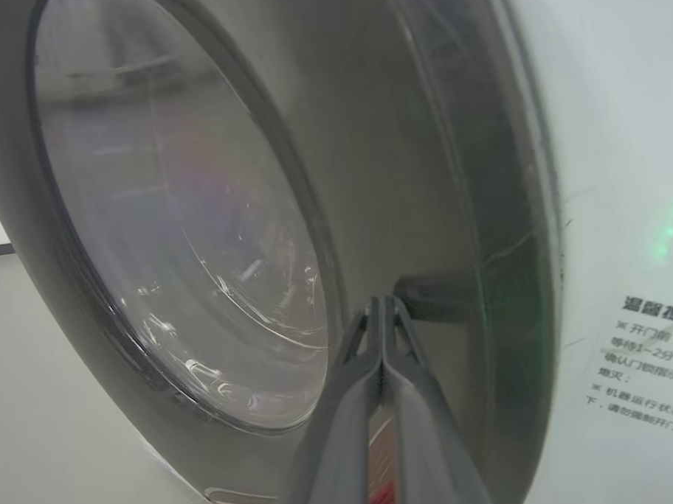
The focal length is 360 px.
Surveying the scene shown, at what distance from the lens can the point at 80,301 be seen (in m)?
0.318

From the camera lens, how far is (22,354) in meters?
0.927

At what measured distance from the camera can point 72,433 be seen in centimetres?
70.7

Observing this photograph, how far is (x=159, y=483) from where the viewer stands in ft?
1.973

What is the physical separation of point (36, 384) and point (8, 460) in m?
0.208

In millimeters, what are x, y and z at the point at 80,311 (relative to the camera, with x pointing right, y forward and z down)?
(-220, 321, 51)

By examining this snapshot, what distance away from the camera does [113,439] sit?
68.9 centimetres

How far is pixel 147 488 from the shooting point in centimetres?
59.5

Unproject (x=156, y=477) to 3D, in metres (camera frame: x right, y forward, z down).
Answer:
(-0.300, 0.613, 0.374)

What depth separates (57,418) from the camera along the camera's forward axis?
0.743 meters

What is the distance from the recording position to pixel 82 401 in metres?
0.779

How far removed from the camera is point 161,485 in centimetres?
59.6

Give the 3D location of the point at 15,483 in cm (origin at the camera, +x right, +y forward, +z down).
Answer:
(-53.9, 61.5, 38.9)
